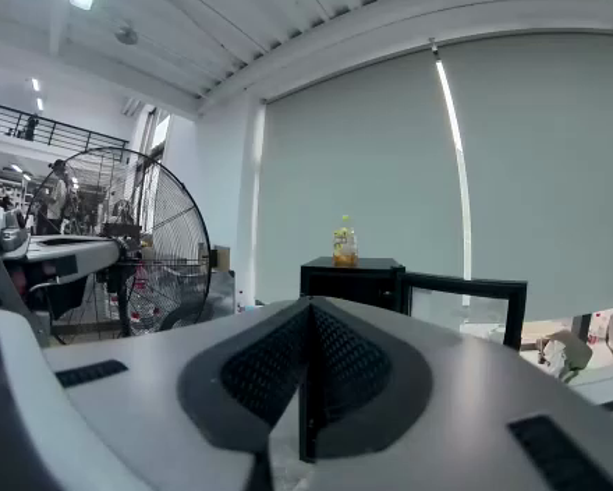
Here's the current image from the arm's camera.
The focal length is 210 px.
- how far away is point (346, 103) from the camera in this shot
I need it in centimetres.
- It's about 159.5 cm away.
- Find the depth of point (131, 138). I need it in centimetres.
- About 408.2 cm.
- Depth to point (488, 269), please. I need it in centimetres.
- About 114.5 cm from the camera.
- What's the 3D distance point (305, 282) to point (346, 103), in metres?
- The distance is about 1.613 m.
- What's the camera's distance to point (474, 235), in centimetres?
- 117.8 cm from the camera.
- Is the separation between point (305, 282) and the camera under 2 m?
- yes
